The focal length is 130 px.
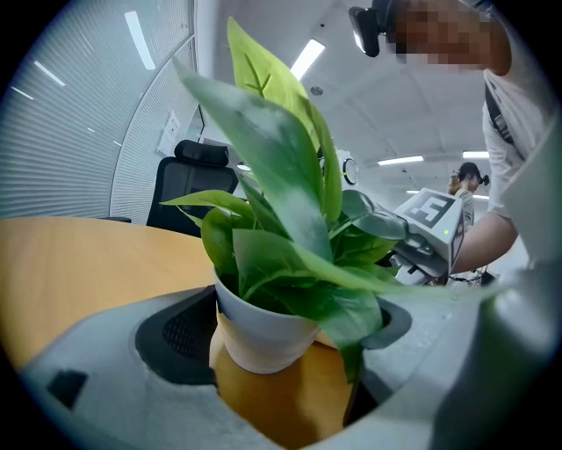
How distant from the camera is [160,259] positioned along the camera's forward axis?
227mm

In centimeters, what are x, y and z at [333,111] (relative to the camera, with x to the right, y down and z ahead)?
(129.3, -278.6, 260.6)

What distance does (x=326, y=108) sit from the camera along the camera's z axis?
8.484 ft

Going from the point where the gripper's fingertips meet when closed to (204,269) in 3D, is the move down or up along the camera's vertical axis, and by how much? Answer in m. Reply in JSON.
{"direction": "down", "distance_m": 0.049}

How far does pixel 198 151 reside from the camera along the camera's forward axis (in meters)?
0.72

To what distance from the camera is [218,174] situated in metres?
0.76

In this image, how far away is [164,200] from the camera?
2.069 ft

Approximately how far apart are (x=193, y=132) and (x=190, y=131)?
0.551ft

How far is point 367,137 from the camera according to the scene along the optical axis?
3004 millimetres

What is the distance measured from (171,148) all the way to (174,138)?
139 mm

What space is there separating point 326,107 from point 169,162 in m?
3.59

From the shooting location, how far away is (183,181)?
682 mm

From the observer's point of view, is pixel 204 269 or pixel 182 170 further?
pixel 182 170

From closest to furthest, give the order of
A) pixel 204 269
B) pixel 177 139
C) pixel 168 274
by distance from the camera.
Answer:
pixel 168 274, pixel 204 269, pixel 177 139

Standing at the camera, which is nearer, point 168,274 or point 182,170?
point 168,274

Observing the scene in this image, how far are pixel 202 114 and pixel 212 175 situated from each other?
2414 mm

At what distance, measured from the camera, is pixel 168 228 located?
0.63m

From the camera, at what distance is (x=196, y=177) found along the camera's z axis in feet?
2.34

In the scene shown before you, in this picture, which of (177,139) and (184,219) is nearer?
(184,219)

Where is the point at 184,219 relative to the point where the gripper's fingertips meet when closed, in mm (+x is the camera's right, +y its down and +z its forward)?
(-568, -73, 561)

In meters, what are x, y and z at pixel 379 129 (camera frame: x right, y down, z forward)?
(2.613, -2.478, 2.607)

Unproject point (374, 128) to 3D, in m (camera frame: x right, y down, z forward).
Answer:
(2.480, -2.507, 2.659)

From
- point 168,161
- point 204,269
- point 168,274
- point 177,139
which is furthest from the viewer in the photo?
point 177,139

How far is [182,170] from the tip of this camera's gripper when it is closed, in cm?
93.1

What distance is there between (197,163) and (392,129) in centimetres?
424.8

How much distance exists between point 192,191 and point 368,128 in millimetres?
4230

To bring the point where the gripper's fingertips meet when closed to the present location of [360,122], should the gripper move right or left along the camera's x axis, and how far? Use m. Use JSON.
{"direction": "right", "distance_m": 2.052}
